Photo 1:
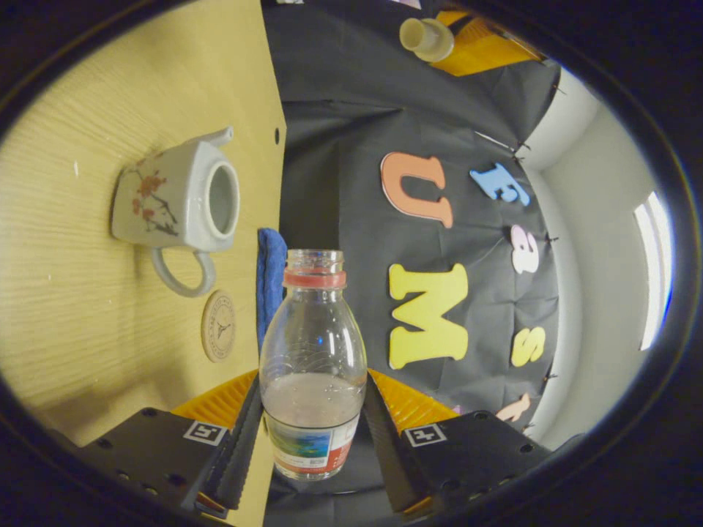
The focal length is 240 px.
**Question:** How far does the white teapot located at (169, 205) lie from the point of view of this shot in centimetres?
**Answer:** Approximately 8.8cm

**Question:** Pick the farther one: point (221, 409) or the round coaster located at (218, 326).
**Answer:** The round coaster located at (218, 326)

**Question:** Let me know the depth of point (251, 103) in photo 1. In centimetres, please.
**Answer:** Approximately 36.9cm

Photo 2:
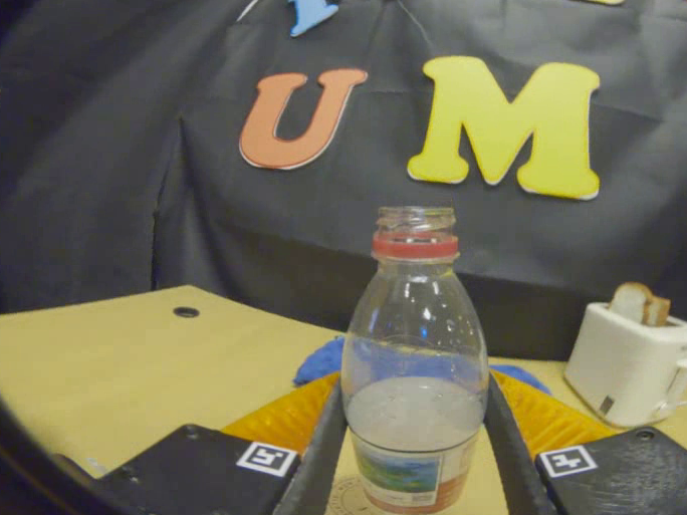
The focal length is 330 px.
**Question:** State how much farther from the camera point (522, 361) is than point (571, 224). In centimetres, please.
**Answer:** Approximately 7.5cm

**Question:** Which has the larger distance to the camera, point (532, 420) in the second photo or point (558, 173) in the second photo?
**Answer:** Point (558, 173) in the second photo

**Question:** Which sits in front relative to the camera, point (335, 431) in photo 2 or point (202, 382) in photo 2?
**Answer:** Point (335, 431) in photo 2

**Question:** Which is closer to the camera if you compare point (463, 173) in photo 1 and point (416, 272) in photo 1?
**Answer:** Point (416, 272) in photo 1

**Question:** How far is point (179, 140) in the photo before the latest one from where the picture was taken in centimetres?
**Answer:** Approximately 16.4cm

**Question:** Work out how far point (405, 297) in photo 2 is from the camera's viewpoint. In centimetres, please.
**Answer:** Approximately 11.0cm

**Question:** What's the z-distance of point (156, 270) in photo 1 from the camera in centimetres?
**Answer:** Approximately 11.2cm

